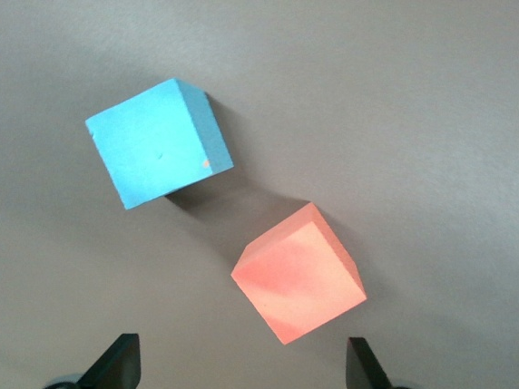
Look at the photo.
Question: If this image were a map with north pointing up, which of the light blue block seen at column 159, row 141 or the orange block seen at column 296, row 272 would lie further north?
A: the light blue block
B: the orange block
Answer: A: the light blue block

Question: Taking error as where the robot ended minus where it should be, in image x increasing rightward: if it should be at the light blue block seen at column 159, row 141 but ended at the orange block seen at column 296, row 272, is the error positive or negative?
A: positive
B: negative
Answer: A: positive

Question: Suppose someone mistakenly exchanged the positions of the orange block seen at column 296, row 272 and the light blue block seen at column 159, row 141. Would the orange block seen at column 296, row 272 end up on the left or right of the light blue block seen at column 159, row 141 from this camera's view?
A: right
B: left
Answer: B: left

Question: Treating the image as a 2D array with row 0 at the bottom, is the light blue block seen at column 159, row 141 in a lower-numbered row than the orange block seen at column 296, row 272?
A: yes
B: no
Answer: B: no

